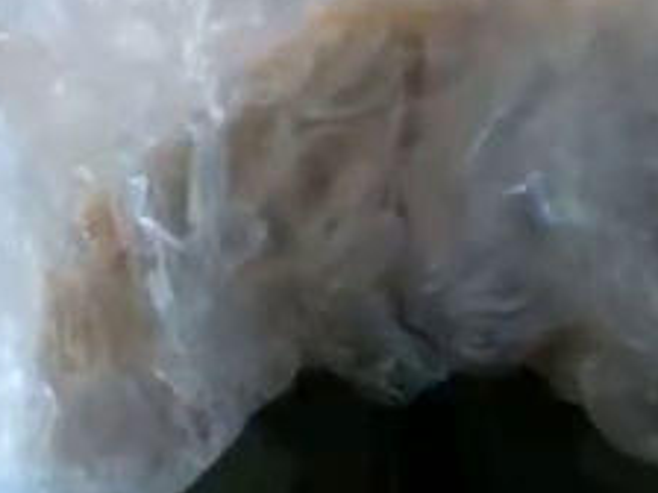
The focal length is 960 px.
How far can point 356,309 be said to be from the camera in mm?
90

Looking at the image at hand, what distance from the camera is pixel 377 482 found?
6.8cm

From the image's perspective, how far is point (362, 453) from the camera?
70 mm

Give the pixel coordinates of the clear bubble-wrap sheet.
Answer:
[345, 95]

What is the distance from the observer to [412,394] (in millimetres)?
86

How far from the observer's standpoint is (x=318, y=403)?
7.7 centimetres

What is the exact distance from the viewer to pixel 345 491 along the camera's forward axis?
64 mm
